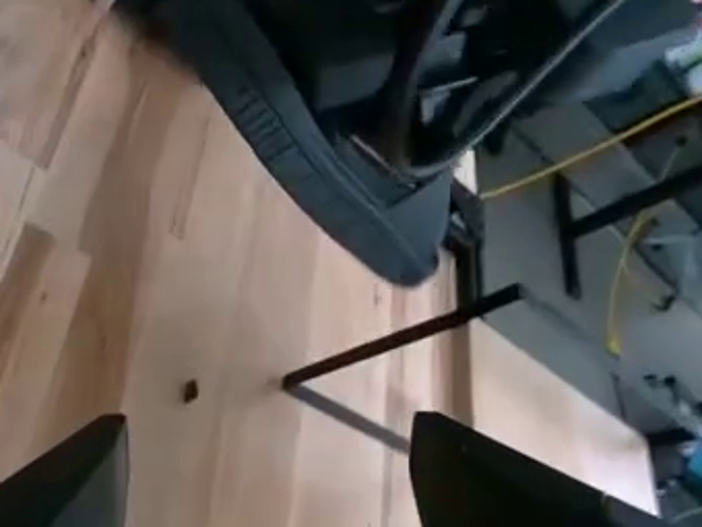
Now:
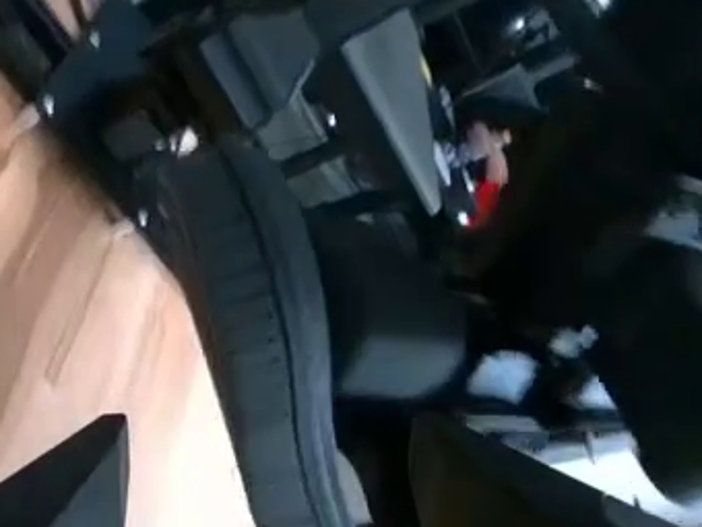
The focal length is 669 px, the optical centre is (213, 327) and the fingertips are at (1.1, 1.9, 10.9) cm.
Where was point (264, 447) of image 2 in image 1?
[283, 164]
